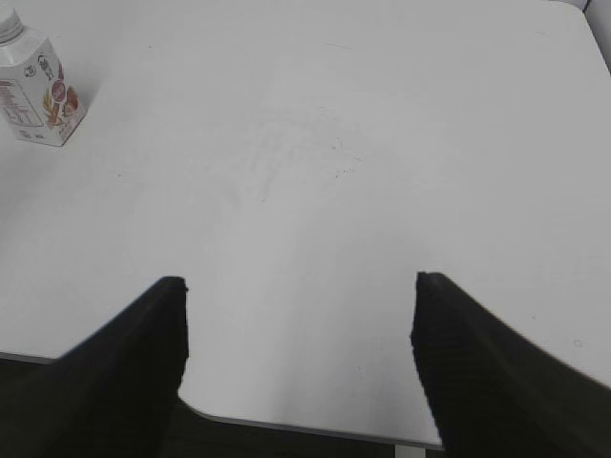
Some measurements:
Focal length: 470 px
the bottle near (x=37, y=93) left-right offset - left by 221mm
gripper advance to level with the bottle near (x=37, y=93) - 316mm
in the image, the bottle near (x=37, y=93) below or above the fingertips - above
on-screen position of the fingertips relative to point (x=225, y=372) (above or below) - above
